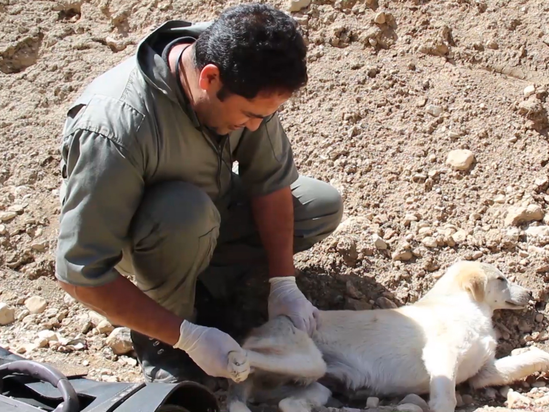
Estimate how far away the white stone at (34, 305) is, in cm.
388.9
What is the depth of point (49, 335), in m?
3.67
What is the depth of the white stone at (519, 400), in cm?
343.6
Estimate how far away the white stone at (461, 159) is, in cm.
467.2
